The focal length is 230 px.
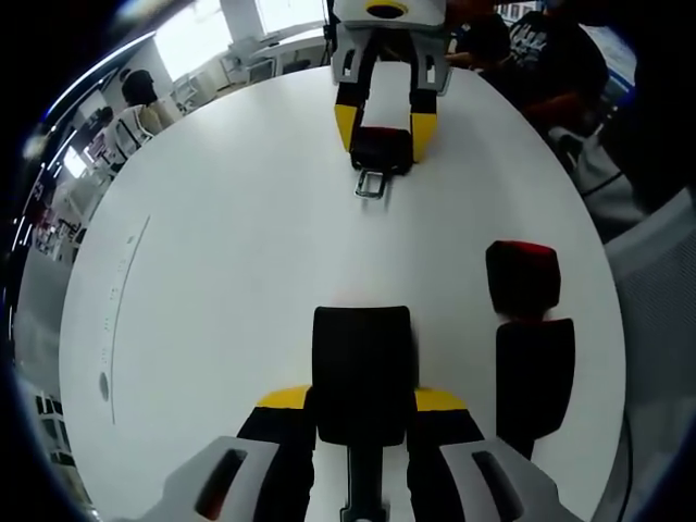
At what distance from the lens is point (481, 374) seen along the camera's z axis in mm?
123

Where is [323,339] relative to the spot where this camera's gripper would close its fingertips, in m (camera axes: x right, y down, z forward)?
(-0.020, -0.028, -0.008)

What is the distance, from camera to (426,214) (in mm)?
169

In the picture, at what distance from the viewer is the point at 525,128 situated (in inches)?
8.48

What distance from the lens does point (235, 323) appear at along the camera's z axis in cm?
15.2

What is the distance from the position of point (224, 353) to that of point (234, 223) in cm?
11.6

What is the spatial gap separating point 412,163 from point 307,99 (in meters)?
0.239

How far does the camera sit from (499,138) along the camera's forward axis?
20.4 cm

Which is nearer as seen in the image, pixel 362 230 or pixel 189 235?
pixel 362 230

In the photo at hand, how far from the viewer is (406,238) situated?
0.535ft

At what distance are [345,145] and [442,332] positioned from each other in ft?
0.571

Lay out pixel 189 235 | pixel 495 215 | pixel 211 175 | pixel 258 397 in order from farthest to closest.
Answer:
pixel 211 175 → pixel 189 235 → pixel 495 215 → pixel 258 397

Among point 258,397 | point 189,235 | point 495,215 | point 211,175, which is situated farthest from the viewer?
point 211,175

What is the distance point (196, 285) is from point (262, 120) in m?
0.262

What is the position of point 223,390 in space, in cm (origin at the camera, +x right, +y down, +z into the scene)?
(-9.9, 8.4, 13.3)

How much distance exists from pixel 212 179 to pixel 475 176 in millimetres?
291

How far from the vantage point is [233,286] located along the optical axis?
0.536ft

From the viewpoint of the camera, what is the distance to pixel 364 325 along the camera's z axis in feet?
0.354

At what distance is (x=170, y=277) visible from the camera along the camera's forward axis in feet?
0.577

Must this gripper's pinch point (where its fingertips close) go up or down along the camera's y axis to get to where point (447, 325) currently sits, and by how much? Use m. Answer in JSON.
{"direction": "up", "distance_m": 0.027}

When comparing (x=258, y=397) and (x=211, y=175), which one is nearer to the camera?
(x=258, y=397)

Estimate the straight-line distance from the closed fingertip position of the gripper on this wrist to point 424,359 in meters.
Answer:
0.041

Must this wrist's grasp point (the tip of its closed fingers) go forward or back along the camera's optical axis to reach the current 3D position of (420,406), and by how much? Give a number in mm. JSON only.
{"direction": "back", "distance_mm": 34}

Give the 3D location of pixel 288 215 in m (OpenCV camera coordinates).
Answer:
(-0.058, -0.051, 0.183)

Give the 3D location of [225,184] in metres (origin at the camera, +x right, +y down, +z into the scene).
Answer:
(-0.149, -0.104, 0.214)

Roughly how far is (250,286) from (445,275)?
142 millimetres

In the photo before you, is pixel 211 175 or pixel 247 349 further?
pixel 211 175
